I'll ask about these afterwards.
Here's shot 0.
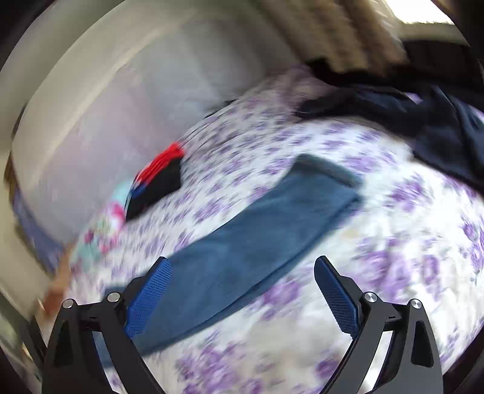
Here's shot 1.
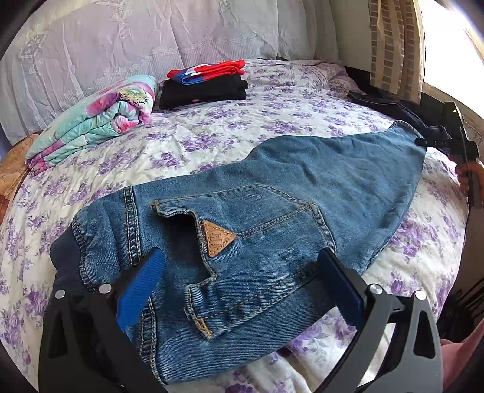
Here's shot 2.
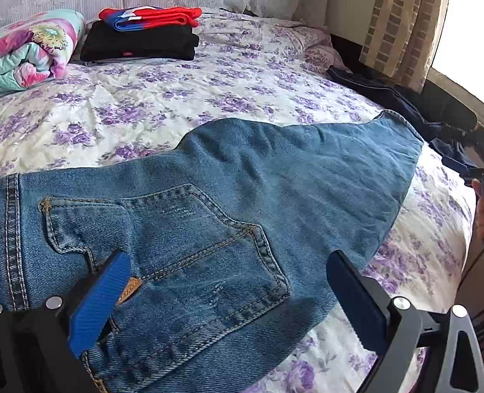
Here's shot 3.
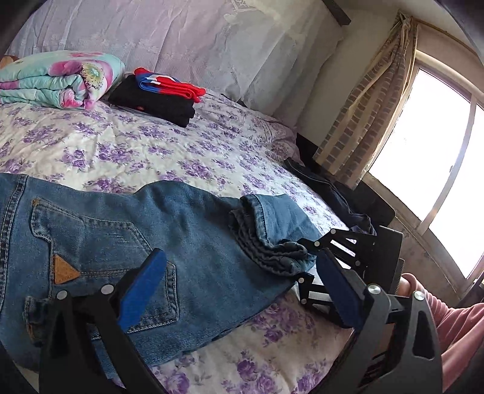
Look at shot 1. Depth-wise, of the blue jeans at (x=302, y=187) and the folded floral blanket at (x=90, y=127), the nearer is the blue jeans.
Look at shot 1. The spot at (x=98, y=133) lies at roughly 33 cm from the camera.
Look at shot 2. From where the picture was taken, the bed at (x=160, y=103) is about 29 cm away.
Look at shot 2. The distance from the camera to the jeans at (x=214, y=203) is 15 cm.
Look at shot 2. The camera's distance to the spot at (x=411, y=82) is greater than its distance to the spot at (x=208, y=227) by 56 cm.
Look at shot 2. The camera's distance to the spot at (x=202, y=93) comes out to 34 cm.
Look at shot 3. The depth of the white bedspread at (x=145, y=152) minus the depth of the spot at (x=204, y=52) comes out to -31 cm.
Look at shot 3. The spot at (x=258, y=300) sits 16 cm from the camera.
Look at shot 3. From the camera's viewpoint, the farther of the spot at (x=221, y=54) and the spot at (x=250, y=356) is the spot at (x=221, y=54).
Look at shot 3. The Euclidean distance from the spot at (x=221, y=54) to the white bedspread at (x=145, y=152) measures 67 cm.
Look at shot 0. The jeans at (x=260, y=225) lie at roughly 21 cm from the camera.
